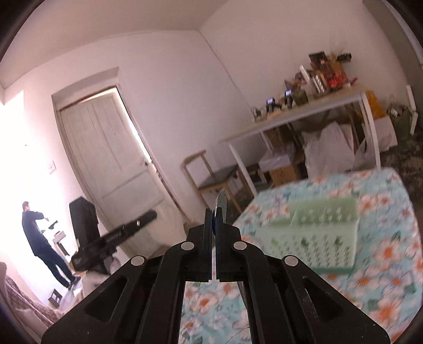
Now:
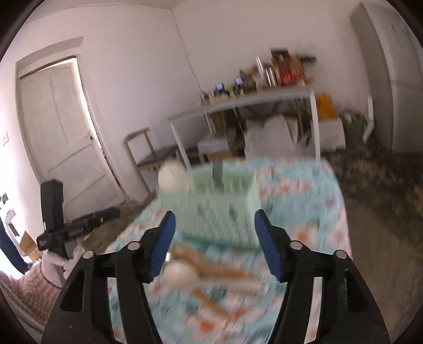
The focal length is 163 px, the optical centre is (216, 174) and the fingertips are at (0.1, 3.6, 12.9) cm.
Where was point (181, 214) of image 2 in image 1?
[280, 248]
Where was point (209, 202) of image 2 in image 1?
[317, 235]
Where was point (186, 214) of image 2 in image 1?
[286, 247]
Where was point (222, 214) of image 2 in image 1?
[327, 244]
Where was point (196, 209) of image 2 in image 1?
[299, 243]
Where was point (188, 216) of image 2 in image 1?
[287, 248]
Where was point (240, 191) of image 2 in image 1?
[348, 221]
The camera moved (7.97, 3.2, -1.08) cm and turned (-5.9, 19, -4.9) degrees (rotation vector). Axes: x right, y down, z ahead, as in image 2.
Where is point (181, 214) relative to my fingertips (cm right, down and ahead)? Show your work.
Same point in image 1: (280, 248)
Lens distortion: too large to triangulate
Estimated depth ≈ 30.6 cm
Right of the camera ≈ -6.7 cm
Down from the camera ≈ 7.9 cm
Offset = (right, down, depth) - fingertips = (-6.7, 7.9, 30.6) - (0.1, 3.6, 12.9) = (-6.8, 4.3, 17.7) cm
Is that point where the fingertips would close? no
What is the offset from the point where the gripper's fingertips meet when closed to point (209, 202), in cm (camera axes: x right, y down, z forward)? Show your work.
Same point in image 1: (317, 235)
Lens distortion: too large to triangulate
Estimated depth ≈ 25.0 cm
Right of the camera = (x - centre x) × depth / focal length = (209 - 216) × 25.0 / 163 = -1.1 cm
Down from the camera = (y - centre y) × depth / focal length = (202 - 174) × 25.0 / 163 = 4.3 cm
Offset = (right, down, depth) - fingertips = (-1.1, 4.3, 25.0) - (0.1, 3.6, 12.9) = (-1.2, 0.7, 12.1) cm
Is that point where the fingertips would close? no
